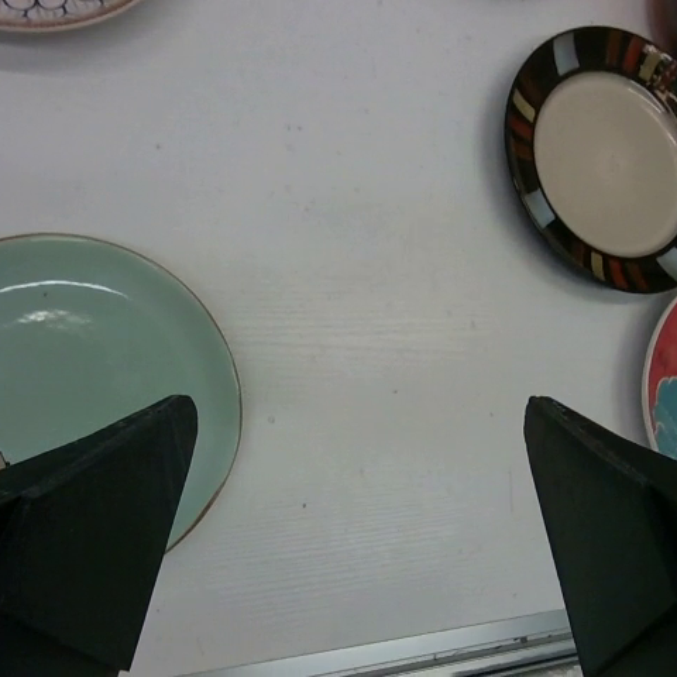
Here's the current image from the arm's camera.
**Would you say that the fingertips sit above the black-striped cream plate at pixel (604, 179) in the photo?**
no

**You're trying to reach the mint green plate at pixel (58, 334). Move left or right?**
left

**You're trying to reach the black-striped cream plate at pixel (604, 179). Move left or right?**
right

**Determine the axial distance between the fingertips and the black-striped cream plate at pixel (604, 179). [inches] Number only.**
12.0

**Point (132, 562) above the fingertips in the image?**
no

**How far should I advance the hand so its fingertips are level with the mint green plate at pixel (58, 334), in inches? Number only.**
4.7

